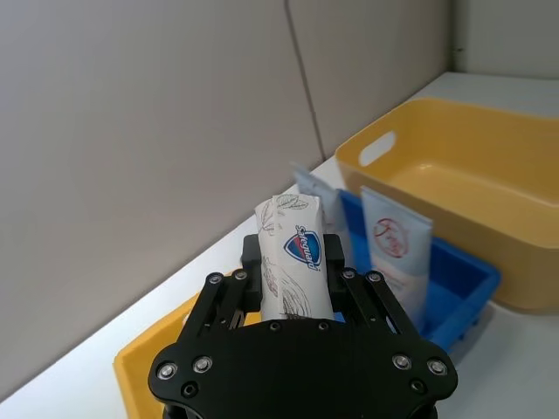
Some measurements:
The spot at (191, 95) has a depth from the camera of 469 millimetres.
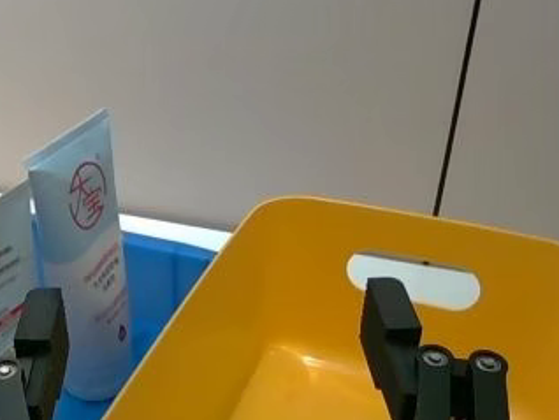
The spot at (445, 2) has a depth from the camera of 507 millimetres.
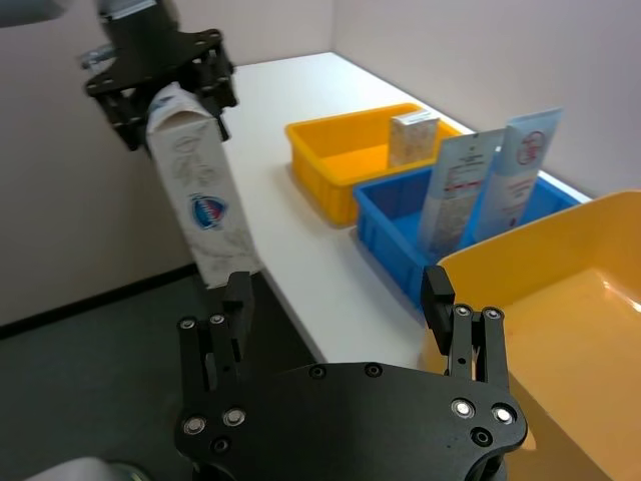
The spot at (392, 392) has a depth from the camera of 116 millimetres.
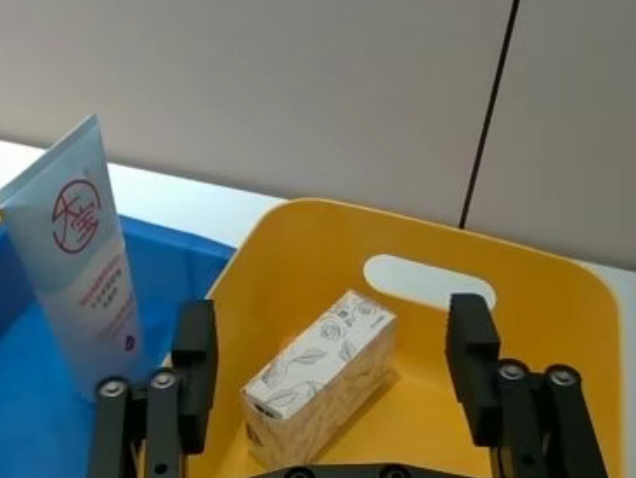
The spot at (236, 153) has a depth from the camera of 586 millimetres.
